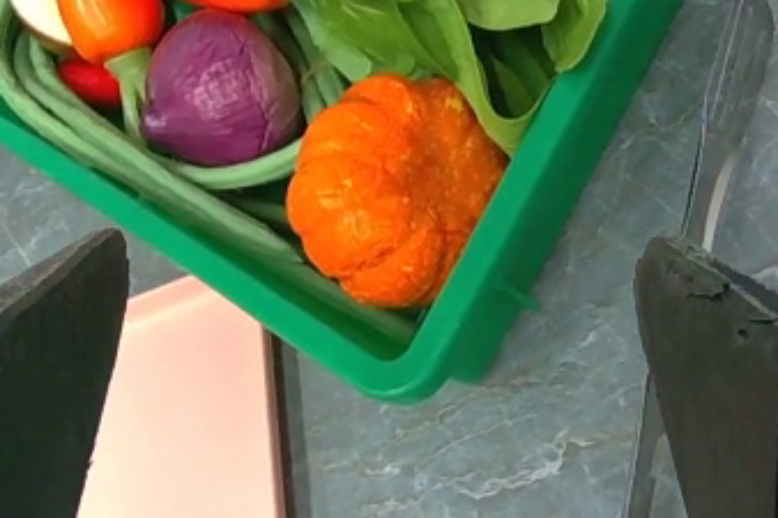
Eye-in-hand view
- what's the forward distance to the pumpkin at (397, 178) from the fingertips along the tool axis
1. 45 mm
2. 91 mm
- 2.
